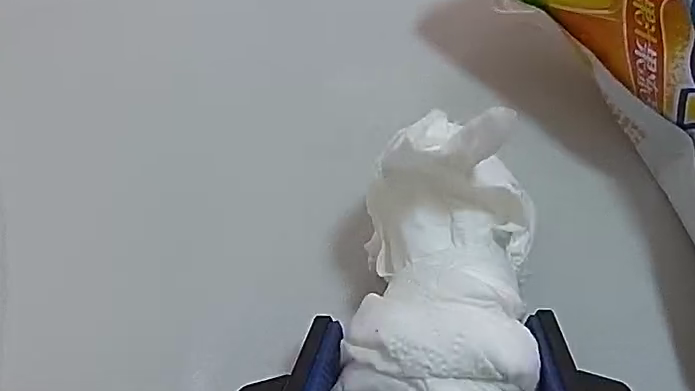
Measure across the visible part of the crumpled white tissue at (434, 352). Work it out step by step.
Real size ≈ 3.3 cm
Edges: (344, 336), (539, 371)
Apparent size = √((539 - 344)² + (371 - 336)²) = 198 px
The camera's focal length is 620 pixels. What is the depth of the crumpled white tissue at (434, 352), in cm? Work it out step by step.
Depth = focal length × real size / apparent size = 620 × 3.3 / 198 = 10.3 cm
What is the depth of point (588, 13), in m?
0.134
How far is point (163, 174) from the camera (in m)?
0.149
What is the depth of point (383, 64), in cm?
17.1
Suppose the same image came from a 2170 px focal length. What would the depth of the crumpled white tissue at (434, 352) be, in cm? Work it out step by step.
Depth = focal length × real size / apparent size = 2170 × 3.3 / 198 = 36.2 cm
